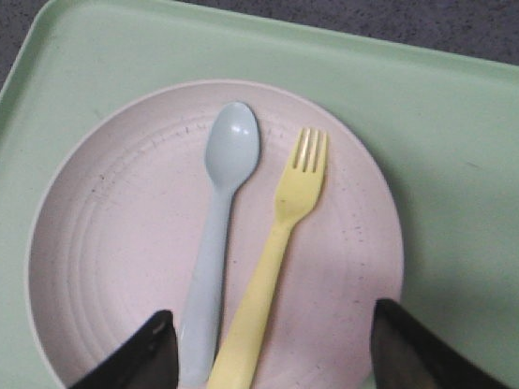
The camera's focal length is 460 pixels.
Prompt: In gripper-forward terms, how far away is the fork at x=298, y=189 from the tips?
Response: 15.9 cm

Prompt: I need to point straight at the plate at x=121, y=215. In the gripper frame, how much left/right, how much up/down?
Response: Left 9.2 cm / down 2.7 cm

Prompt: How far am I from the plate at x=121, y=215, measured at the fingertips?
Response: 18.6 cm

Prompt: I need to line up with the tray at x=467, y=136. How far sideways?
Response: Right 11.2 cm

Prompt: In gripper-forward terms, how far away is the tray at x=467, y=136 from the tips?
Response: 17.6 cm

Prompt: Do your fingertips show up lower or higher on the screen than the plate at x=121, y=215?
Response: Lower

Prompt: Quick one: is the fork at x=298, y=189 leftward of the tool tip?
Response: No

